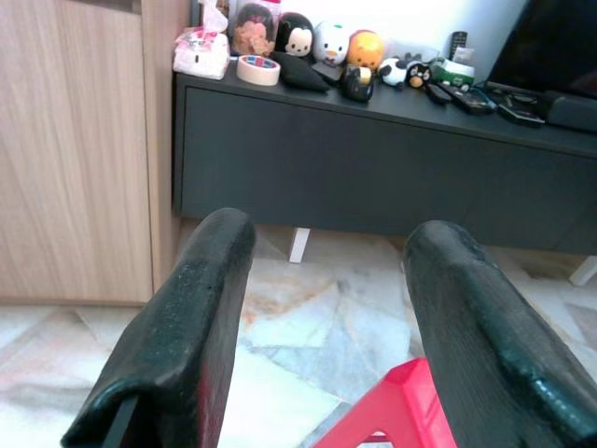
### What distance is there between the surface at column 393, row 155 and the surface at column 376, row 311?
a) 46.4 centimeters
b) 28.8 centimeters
a

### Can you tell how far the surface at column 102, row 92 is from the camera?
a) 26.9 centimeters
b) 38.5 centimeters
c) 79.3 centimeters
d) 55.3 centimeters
d

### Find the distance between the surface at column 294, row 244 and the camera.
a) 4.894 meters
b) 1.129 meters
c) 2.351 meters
b

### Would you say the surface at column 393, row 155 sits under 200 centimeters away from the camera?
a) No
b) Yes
b

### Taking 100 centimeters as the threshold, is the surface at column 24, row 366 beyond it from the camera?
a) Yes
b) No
b

